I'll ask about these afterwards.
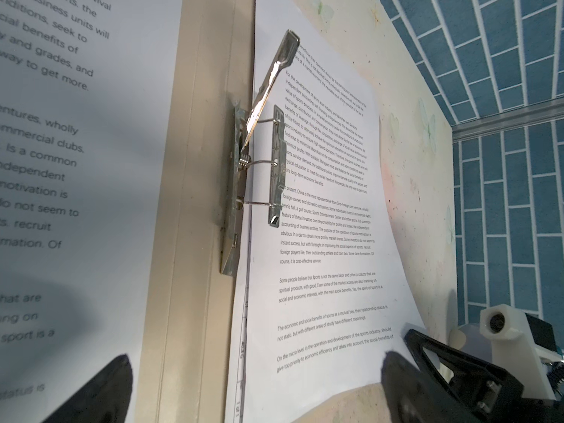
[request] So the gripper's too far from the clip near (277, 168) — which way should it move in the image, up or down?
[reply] up
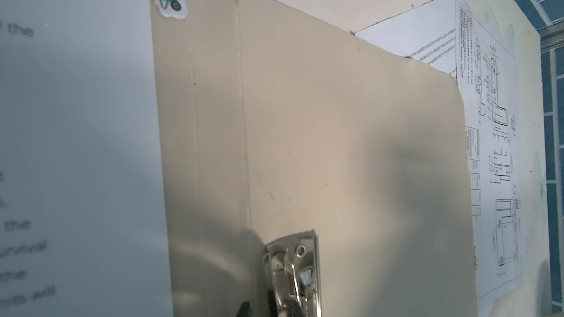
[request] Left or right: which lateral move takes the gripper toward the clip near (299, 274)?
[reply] right
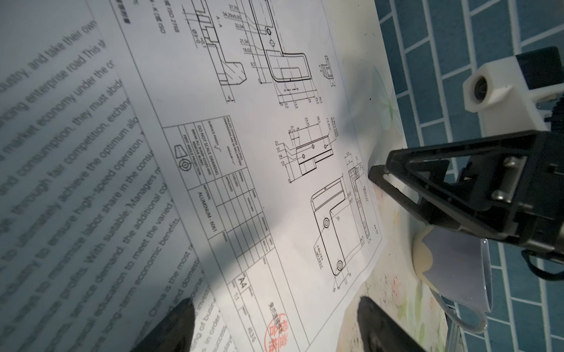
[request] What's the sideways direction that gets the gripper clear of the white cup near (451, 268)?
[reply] left
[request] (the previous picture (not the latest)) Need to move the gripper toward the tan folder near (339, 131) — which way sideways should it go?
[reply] right
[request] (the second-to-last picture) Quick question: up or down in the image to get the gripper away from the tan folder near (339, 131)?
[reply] down
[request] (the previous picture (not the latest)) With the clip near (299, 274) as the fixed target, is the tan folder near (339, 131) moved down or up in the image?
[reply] down
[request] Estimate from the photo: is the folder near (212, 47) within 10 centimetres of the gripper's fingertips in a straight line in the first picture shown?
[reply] no
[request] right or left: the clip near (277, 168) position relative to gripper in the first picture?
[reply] right
